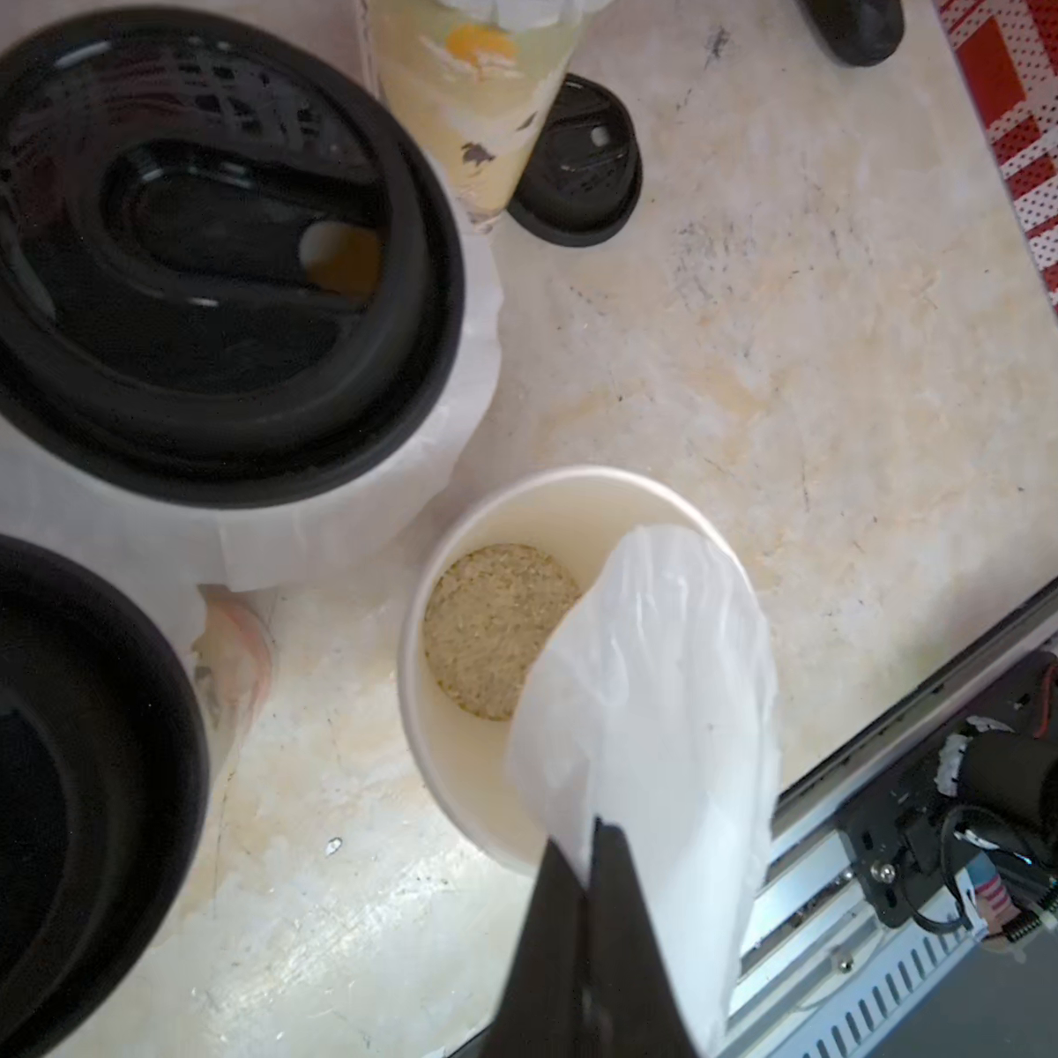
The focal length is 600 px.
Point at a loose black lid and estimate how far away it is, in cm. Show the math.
Position in the image: (577, 164)
Endpoints: (554, 244), (619, 98)
Span in pixels = sqrt((619 - 554)**2 + (244 - 98)**2) = 160 px
Real span ~ 8.9 cm
Depth = focal length * real span / span in pixels = 600 * 8.9 / 160 = 33.4 cm
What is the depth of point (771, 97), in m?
0.388
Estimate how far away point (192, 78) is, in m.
0.102
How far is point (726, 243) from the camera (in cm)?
36.6
